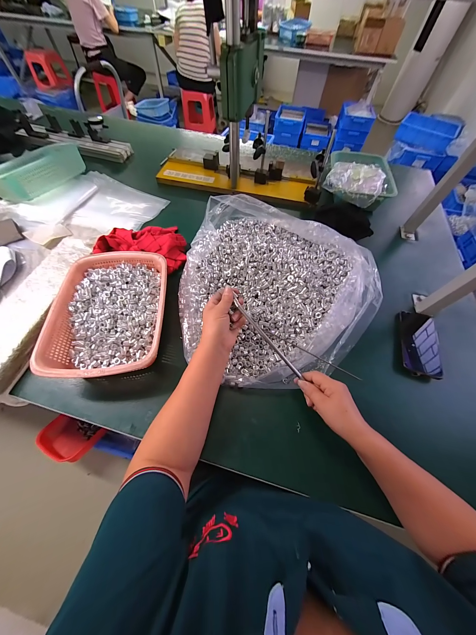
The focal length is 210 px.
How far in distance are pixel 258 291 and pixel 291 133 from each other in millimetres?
2311

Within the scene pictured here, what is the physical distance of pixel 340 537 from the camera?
234mm

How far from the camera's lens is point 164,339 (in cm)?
46.9

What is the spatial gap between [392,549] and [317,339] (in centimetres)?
30.0

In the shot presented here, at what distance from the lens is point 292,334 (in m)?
0.457

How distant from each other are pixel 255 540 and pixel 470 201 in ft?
5.662

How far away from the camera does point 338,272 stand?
1.639 feet

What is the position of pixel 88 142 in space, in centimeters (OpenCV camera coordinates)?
(-60.1, -70.6, 84.2)

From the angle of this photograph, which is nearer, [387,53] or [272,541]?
[272,541]

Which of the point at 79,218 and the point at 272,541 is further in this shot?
the point at 79,218

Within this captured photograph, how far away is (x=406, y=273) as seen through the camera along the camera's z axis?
63.4cm

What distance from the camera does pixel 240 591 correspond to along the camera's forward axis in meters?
0.162

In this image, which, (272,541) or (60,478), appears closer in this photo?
(272,541)

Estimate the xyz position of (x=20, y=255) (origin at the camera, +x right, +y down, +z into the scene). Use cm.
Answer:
(-59.6, -17.0, 57.4)

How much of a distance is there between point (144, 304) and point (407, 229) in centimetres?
80.0

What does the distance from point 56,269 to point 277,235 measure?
568mm

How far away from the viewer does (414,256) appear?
0.650 m

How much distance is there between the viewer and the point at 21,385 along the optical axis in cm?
41.4

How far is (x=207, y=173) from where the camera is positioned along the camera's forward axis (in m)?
0.773

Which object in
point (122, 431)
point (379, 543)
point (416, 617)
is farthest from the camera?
point (122, 431)

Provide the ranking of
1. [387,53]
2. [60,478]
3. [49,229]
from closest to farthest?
[49,229] → [60,478] → [387,53]

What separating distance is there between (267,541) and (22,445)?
4.842 ft

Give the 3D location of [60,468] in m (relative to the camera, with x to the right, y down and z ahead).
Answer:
(-1.011, 0.857, 1.189)
